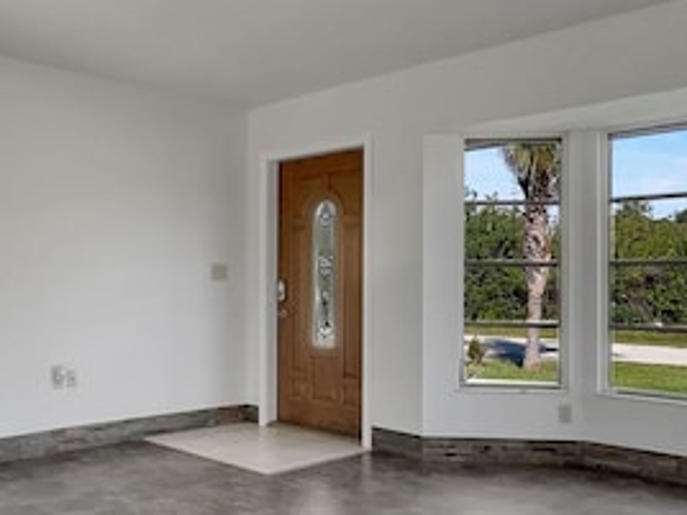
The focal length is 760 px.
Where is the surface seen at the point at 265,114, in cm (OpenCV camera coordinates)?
(-68, -115, 634)

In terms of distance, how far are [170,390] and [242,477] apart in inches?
58.6

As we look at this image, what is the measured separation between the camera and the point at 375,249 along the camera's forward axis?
557 cm

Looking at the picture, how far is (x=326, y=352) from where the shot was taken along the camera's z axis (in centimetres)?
603

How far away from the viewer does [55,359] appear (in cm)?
490

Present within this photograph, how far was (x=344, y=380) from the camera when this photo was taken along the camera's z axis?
588 centimetres

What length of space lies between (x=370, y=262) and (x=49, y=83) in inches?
100

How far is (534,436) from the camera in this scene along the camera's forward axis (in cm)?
518

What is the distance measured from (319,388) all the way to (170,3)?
3.22 metres

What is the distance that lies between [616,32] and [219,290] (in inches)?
128

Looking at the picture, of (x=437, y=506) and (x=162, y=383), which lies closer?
(x=437, y=506)

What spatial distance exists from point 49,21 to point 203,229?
2230 millimetres

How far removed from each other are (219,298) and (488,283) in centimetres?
212

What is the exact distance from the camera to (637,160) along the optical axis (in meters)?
5.20

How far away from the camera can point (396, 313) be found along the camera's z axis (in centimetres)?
544

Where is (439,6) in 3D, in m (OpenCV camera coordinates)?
(0.46, -1.30, 4.29)

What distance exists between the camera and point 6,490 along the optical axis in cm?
391

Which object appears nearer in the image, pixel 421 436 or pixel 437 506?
pixel 437 506

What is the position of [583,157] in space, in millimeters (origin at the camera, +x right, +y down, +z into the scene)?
(1485, -611, 5307)

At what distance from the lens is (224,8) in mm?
4128
